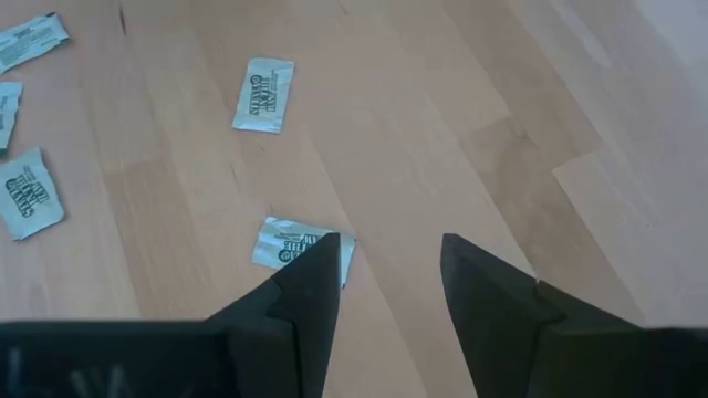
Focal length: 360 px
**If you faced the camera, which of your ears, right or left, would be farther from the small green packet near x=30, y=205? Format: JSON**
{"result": "left"}

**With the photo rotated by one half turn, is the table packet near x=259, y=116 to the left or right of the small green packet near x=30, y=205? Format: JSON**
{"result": "left"}

